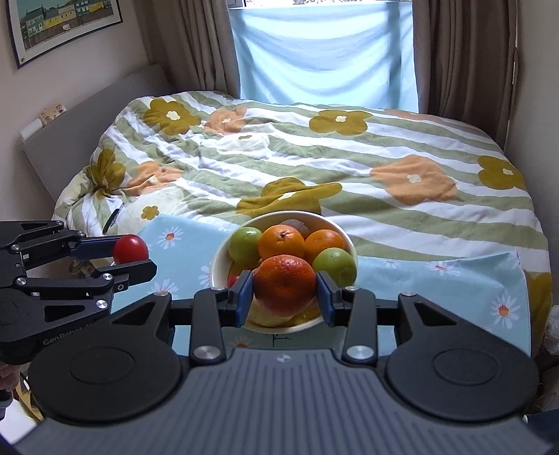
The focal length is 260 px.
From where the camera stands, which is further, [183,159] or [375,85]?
[375,85]

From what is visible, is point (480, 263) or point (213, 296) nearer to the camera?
point (213, 296)

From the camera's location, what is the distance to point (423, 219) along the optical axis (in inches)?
24.24

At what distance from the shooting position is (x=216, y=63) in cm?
138.8

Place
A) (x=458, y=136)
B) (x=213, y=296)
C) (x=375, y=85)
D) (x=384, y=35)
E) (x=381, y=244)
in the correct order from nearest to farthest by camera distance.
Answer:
(x=213, y=296) < (x=381, y=244) < (x=458, y=136) < (x=384, y=35) < (x=375, y=85)

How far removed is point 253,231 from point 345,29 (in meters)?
1.349

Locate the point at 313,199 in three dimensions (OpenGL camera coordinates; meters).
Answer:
(0.084, 0.045, -0.707)

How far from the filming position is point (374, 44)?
3.711 feet

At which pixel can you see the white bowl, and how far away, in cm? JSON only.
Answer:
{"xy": [218, 266], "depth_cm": 35.4}

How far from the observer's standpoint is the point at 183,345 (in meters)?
0.270

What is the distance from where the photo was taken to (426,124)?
0.956 metres

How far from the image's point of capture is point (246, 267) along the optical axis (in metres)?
0.359

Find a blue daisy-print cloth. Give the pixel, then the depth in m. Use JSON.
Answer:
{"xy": [454, 280], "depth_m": 0.304}

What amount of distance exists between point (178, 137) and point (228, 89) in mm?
635

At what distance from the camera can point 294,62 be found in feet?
4.468

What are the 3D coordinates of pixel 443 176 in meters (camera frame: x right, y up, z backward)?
(0.515, 0.126, -0.713)

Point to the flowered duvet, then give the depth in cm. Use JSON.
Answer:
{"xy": [314, 158], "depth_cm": 90.2}

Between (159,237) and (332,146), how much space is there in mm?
699

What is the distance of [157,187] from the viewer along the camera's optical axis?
0.910m

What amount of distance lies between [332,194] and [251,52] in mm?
1231
